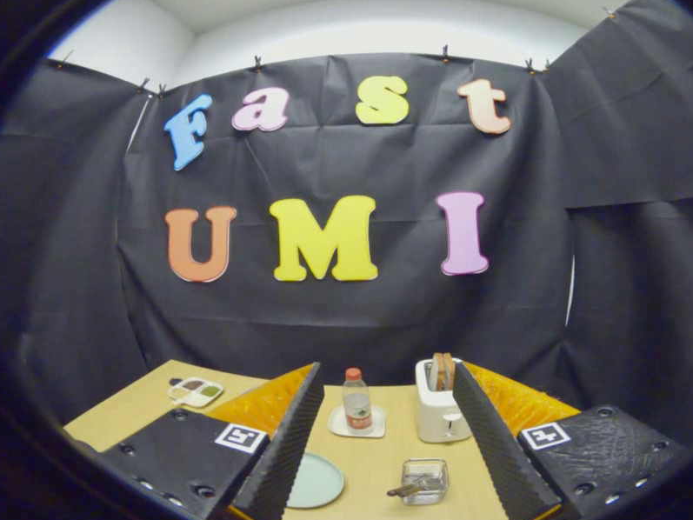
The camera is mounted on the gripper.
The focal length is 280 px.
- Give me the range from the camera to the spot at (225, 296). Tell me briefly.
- Maybe 93.6 cm.
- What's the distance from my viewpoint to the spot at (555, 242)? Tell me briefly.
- I'd say 77.6 cm.
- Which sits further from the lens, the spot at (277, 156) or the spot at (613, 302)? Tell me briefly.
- The spot at (277, 156) is further.
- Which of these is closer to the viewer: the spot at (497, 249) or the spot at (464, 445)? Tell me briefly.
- It's the spot at (464, 445).
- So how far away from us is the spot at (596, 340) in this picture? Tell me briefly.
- Depth: 59.2 cm.
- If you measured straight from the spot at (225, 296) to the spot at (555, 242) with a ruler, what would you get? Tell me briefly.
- About 119.0 cm apart.
